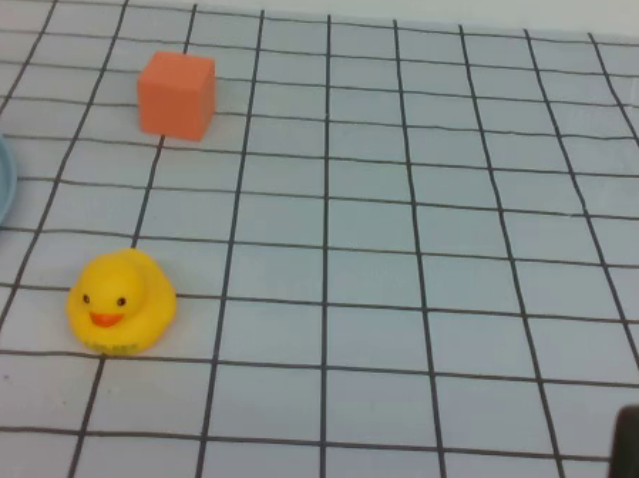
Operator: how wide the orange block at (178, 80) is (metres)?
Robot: 0.044 metres
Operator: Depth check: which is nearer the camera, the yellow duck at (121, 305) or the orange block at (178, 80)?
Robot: the yellow duck
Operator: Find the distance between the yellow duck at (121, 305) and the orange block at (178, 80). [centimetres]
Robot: 17.7 centimetres
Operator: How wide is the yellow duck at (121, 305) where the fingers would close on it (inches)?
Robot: 1.9 inches
